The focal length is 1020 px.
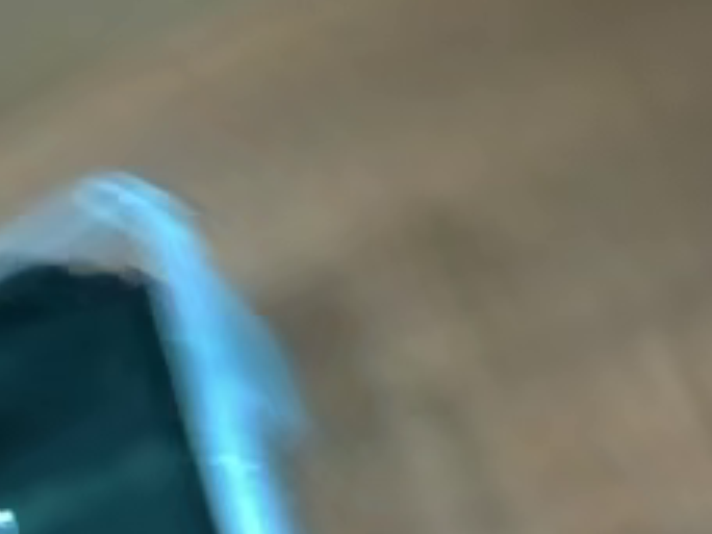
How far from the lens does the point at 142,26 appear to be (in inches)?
23.76

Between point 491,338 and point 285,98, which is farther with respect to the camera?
point 285,98

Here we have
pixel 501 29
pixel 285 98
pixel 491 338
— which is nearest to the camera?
pixel 491 338

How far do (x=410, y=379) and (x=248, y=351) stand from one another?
89 millimetres

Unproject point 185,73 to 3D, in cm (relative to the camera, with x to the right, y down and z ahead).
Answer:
(-10.2, -11.7, 60.1)

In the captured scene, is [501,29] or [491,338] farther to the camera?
[501,29]

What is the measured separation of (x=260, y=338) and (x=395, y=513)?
0.113 metres

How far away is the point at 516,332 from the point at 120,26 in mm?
303

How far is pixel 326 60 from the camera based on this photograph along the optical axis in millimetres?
567

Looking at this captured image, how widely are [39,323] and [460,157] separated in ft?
0.727

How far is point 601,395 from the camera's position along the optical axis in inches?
17.93

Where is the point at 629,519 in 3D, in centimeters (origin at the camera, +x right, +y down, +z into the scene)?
(11.5, 10.5, 43.5)

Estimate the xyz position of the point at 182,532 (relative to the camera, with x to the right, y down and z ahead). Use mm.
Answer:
(-66, 100, 396)

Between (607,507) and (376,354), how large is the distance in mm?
129

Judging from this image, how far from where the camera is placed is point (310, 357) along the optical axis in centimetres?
51.2

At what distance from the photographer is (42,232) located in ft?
1.396

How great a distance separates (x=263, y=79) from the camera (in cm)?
57.9

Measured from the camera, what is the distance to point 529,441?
1.512 ft

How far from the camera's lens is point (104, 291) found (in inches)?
17.24

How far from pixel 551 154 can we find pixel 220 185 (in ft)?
0.607

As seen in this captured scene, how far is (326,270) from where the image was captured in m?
0.525

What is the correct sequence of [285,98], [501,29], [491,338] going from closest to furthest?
[491,338] < [501,29] < [285,98]

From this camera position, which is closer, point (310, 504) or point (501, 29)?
point (310, 504)
